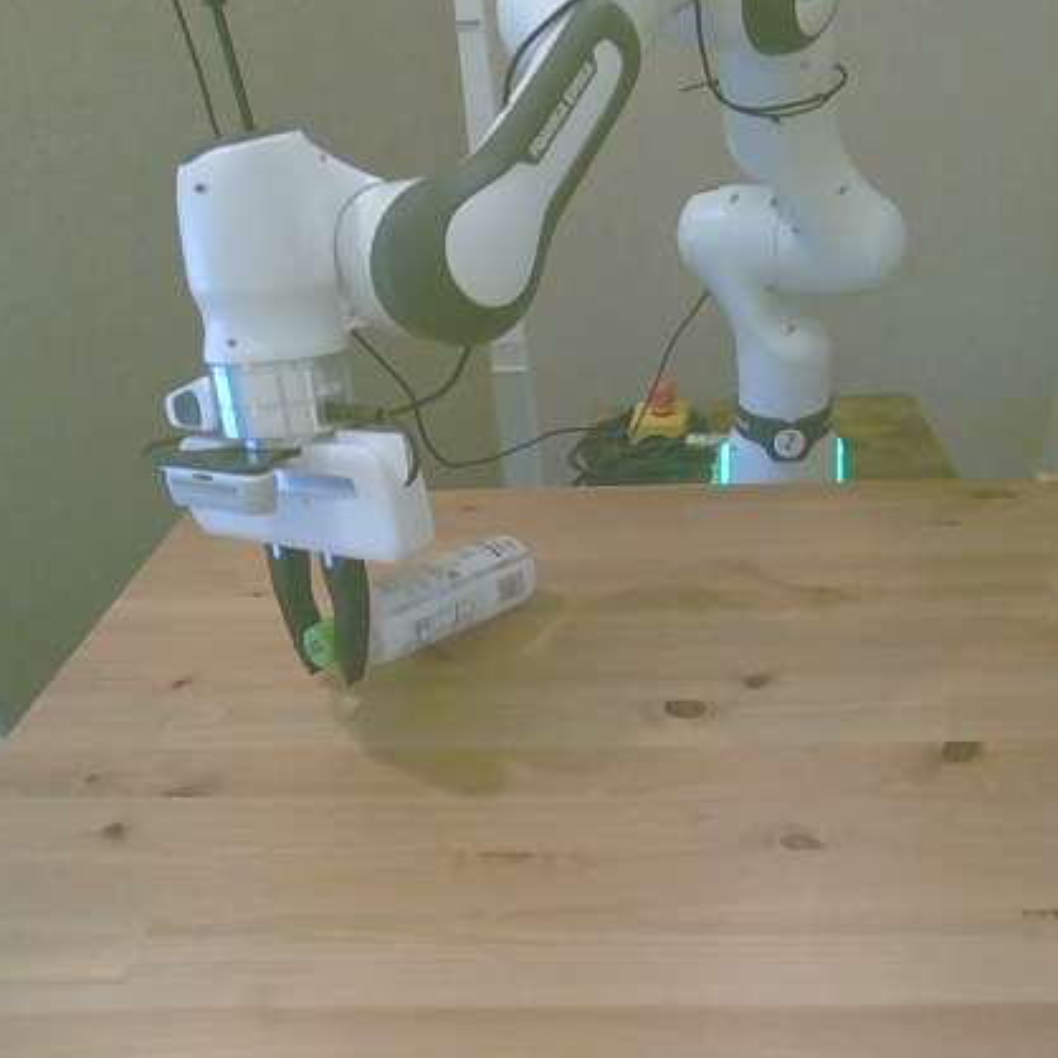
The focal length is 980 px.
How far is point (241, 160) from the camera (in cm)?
55.5
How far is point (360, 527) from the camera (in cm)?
61.4
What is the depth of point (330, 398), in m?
0.614
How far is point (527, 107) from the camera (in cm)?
58.8
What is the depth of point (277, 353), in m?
0.588
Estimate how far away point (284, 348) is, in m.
0.589
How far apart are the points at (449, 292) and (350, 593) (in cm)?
22.5
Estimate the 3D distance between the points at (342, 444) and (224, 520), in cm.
14.3
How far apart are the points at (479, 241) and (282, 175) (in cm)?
12.1
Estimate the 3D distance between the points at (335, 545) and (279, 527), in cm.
5.1
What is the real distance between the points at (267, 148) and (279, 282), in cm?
7.4
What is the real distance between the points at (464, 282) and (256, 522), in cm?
23.3
